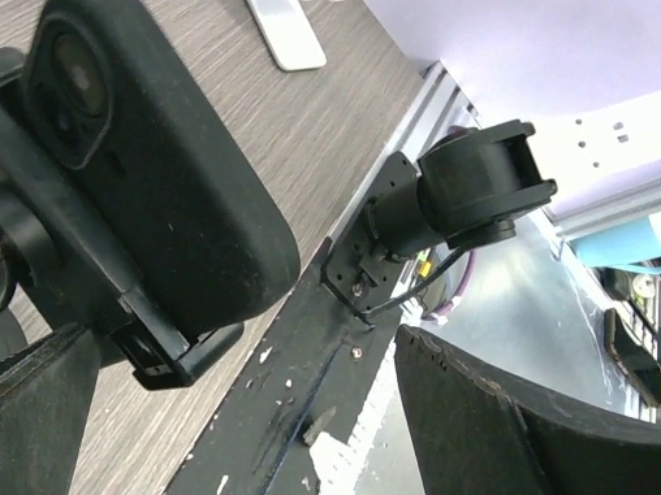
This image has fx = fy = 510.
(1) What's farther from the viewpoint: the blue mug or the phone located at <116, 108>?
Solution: blue mug
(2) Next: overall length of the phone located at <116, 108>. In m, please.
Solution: 0.078
